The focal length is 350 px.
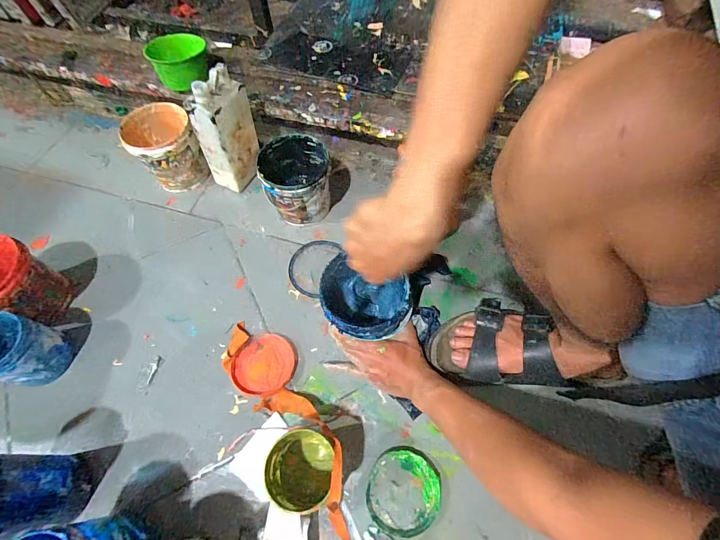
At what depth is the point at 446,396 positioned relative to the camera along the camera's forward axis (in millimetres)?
441

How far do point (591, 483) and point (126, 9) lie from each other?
1.22 metres

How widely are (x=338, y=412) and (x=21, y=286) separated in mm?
512

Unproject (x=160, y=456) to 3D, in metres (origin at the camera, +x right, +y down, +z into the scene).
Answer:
(-0.289, 0.271, 0.512)

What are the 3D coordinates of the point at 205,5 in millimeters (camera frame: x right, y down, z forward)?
(-390, -667, 891)

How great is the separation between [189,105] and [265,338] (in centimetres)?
39.7

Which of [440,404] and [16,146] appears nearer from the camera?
[440,404]

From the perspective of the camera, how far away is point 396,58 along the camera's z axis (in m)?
0.74

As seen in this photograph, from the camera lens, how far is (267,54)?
29.20 inches

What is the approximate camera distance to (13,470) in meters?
0.41

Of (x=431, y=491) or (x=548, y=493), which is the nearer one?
(x=548, y=493)

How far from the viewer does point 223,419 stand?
0.53 m

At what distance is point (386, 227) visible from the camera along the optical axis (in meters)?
0.32

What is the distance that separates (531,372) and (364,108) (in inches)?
21.45

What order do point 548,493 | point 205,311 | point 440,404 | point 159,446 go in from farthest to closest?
point 205,311 → point 159,446 → point 440,404 → point 548,493

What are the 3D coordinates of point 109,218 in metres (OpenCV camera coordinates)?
(-0.502, -0.103, 0.707)

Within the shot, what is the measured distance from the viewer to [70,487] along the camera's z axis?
45.3 centimetres

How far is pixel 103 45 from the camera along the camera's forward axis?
792 millimetres

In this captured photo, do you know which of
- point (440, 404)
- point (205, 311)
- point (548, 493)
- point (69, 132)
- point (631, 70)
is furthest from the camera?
point (69, 132)

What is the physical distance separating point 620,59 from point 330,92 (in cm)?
60.9

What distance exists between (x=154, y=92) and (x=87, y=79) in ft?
0.54

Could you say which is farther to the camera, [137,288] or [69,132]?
[69,132]

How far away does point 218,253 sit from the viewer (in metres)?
0.67
